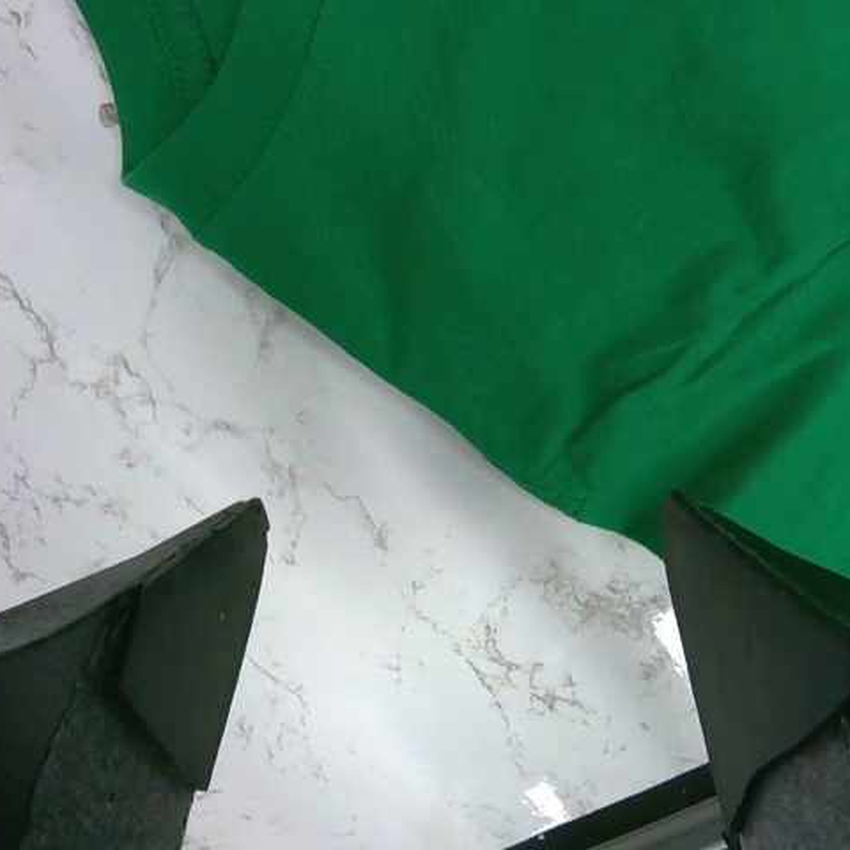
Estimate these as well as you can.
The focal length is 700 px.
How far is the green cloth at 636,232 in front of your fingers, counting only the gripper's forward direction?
7.5 centimetres
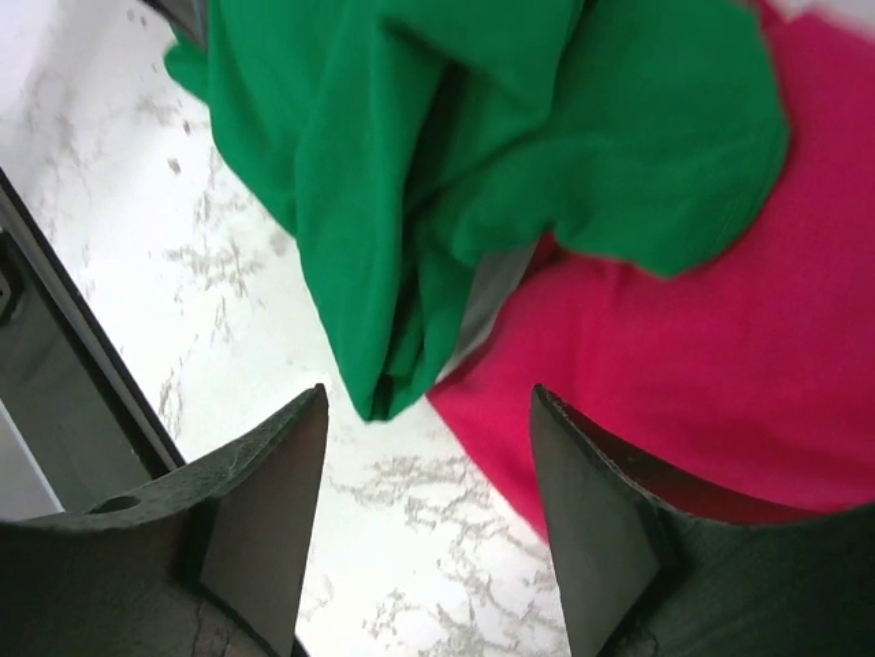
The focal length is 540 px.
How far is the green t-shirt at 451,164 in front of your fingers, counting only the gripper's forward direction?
6.9 centimetres
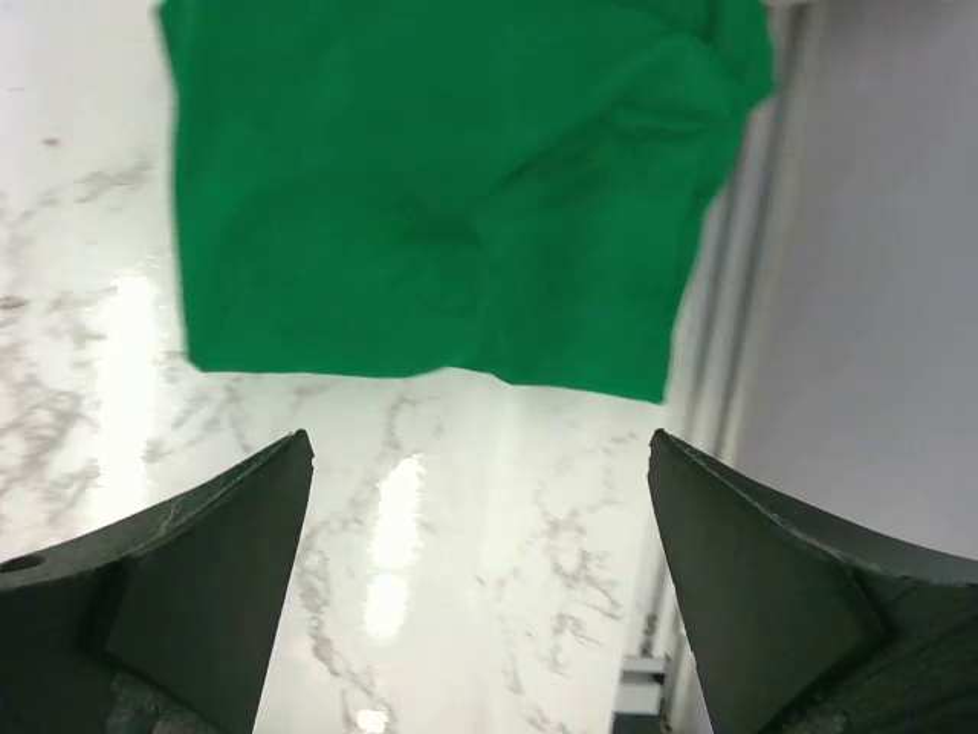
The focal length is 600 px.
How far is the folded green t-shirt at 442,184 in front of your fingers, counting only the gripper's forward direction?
15.3 centimetres
